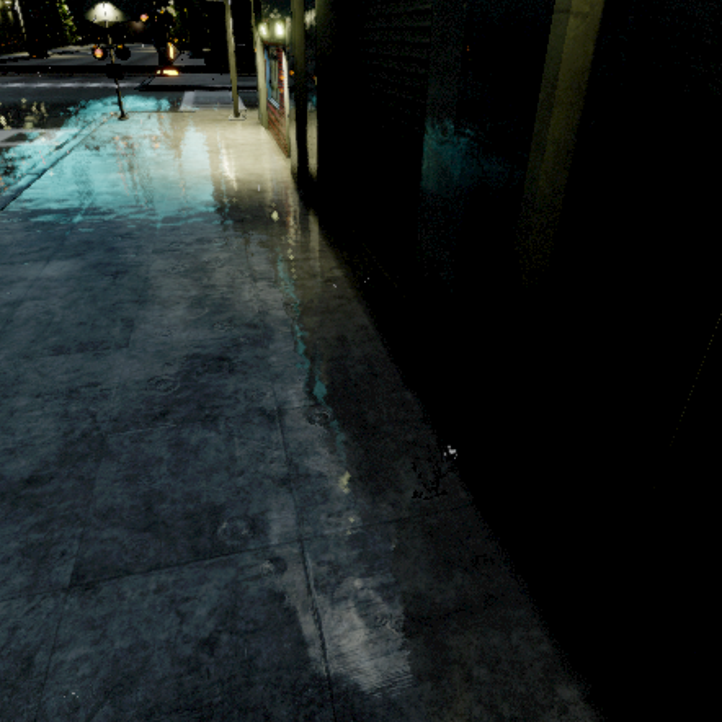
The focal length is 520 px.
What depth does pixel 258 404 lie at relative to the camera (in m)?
4.26

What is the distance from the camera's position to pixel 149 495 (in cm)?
345

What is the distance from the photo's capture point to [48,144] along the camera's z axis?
14465mm

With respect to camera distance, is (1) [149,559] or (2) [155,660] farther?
(1) [149,559]

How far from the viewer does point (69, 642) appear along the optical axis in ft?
8.78

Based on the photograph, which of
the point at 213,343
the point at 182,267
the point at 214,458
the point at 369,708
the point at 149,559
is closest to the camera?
the point at 369,708

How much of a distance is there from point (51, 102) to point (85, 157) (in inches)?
592

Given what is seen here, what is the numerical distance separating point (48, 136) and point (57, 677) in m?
17.5

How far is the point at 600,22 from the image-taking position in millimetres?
2148

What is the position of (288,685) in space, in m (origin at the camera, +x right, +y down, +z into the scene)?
(-0.34, 1.47, 2.54)

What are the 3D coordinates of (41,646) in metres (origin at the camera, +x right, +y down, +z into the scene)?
(-1.54, 1.36, 2.66)

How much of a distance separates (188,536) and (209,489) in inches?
14.5

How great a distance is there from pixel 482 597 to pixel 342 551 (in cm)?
81

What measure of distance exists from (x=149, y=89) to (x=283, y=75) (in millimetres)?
21131

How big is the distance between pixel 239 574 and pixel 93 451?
154 cm

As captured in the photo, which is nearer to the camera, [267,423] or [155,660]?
[155,660]

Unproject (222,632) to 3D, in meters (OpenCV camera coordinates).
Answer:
(-0.69, 1.34, 2.73)

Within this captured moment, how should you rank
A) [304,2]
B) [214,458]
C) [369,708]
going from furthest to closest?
[304,2]
[214,458]
[369,708]

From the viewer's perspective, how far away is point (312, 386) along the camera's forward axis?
448 centimetres

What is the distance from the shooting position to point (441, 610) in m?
2.85

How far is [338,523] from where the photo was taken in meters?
3.30

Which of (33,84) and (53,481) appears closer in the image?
(53,481)

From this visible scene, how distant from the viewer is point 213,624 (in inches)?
109
